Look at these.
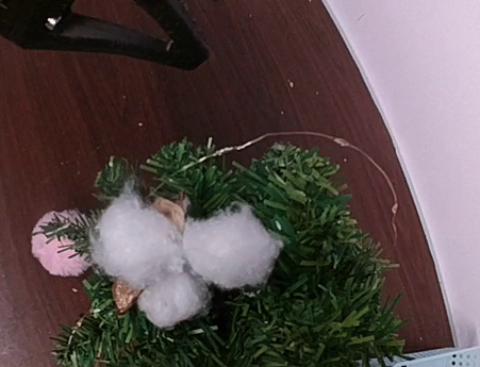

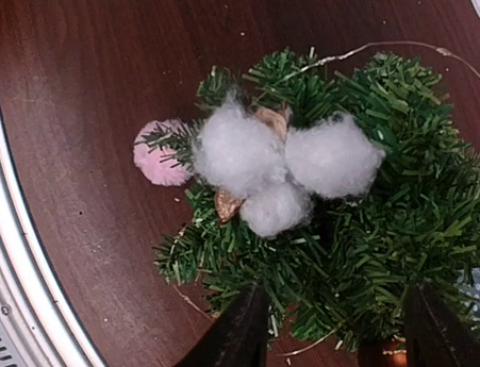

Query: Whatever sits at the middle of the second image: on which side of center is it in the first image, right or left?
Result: left
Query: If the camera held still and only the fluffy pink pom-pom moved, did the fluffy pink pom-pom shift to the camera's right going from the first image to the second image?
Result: yes
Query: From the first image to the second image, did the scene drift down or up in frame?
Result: up
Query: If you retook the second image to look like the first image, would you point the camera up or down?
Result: up
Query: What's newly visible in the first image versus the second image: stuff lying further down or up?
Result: up
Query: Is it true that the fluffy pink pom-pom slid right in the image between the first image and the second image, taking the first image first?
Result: yes
